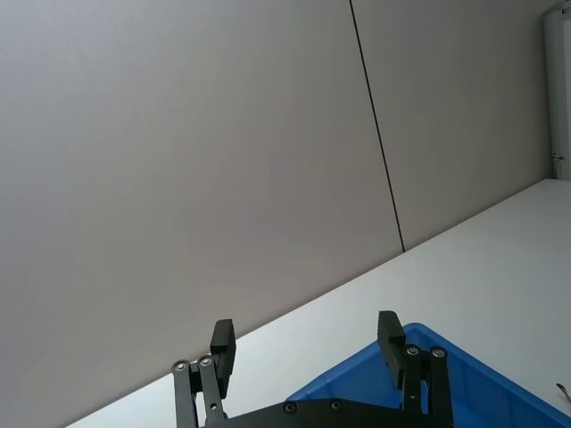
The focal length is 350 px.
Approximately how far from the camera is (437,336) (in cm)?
36.0

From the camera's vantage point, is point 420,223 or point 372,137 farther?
point 420,223

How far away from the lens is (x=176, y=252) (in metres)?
0.509

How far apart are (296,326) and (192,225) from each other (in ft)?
0.753

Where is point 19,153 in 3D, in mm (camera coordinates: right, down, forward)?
(-326, -67, 424)

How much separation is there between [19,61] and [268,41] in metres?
0.315

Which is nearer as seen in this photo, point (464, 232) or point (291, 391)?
point (291, 391)

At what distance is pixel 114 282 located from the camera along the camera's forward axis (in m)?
0.479

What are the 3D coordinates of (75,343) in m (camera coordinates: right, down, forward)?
(-0.285, 0.182, 0.468)

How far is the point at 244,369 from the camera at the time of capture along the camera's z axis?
19.59 inches

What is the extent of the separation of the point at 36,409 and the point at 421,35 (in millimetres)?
817

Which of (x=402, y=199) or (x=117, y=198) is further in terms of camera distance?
(x=402, y=199)

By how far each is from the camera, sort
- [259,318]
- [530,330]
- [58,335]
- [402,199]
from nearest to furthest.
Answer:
[530,330], [58,335], [259,318], [402,199]

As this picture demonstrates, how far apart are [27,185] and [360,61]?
51.4 centimetres

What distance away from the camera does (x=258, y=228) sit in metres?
0.555

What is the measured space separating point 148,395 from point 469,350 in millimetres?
436

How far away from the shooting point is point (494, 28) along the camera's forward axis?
66.5 cm

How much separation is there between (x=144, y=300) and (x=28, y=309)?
136mm

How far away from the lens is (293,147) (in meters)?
0.556

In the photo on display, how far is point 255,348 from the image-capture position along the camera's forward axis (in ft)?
1.760

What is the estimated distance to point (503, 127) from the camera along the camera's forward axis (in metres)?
0.719

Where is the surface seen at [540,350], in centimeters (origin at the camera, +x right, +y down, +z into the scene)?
(28.6, 16.1, 39.3)

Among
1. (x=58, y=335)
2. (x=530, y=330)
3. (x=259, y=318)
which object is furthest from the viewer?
(x=259, y=318)
